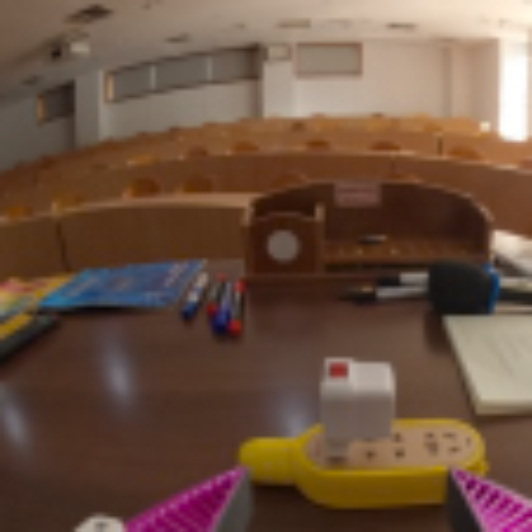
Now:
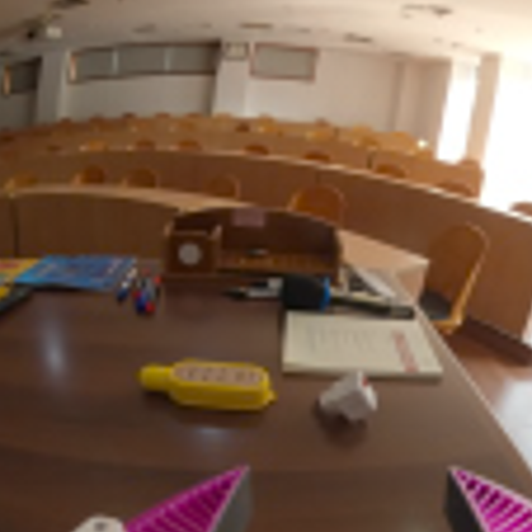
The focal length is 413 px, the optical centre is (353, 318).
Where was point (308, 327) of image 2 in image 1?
[485, 337]
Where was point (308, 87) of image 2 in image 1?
[356, 82]
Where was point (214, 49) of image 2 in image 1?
[254, 53]
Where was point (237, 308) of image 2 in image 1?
[361, 316]
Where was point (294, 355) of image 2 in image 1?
[487, 386]
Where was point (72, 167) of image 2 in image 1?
[122, 181]
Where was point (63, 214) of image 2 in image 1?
[114, 229]
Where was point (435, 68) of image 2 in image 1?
[483, 50]
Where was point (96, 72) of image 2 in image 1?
[134, 91]
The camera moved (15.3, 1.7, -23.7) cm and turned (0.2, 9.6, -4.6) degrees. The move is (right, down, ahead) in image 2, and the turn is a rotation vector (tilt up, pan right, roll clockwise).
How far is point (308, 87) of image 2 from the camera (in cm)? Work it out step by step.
Same point in image 1: (356, 82)
Lens distortion: too large to triangulate
Estimated depth ≈ 643.9 cm
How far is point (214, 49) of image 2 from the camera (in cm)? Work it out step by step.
Same point in image 1: (254, 53)
Lens distortion: too large to triangulate
Estimated depth ≈ 589.5 cm
